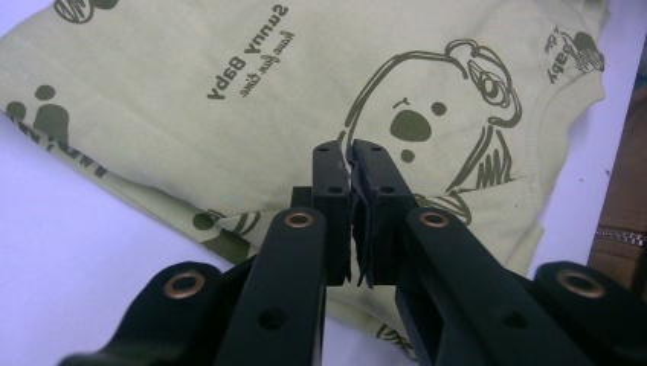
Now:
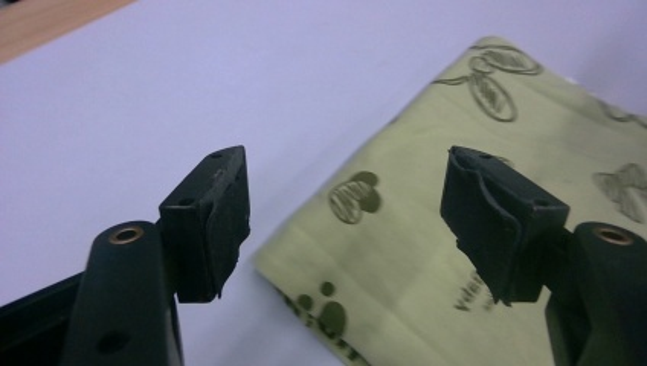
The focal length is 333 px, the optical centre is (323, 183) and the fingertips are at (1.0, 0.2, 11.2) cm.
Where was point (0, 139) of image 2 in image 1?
out of view
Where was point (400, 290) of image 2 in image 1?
[143, 87]
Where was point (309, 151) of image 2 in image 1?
out of view
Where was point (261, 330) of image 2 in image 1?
out of view
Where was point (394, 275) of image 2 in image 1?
[136, 72]
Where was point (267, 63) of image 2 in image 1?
out of view
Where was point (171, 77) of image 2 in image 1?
out of view
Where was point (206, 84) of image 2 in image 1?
out of view
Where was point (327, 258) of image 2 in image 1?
[48, 62]
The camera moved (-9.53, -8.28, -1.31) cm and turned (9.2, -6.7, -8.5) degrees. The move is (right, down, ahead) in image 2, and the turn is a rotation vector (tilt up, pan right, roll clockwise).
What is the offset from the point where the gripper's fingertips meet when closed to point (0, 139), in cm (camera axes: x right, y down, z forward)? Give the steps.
Same point in image 1: out of view, so can't triangulate
Depth ≈ 20.5 cm
Right of the camera ≈ -20.1 cm
Down from the camera ≈ -2.7 cm
Offset = (right, down, depth) - fingertips = (-20.1, -2.7, 20.5) - (1.0, 0.2, 11.2) = (-21.1, -2.9, 9.3) cm
Would closing now pinch that exact spot? no
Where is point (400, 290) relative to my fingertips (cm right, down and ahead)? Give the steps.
Same point in image 1: (143, 87)
Lens distortion: small
Without the rotation = (143, 87) rotated by (-9.2, 6.7, 8.5) degrees = (207, 126)
Disparity in x = 207 - 400 = -193 px
Pixels from centre = 207 - 323 = -116 px
Depth = (focal length * move right - pixels from centre * move ahead) / disparity = (333 * (-9.53) - (-116) * (-1.31)) / (-193) = (-3173.49 - 151.96) / (-193) = -3325.45 / (-193) = 17.2 cm
Right of the camera = (x - centre x) * depth / focal length = (400 - 323) * 17.2 / 333 = 4.0 cm
Down from the camera = (y - centre y) * depth / focal length = (290 - 183) * 17.2 / 333 = 5.5 cm
Offset = (right, down, depth) - fingertips = (4.0, 5.5, 17.2) - (1.0, 0.2, 11.2) = (3.0, 5.3, 6.0) cm
Would closing now pinch that exact spot? no
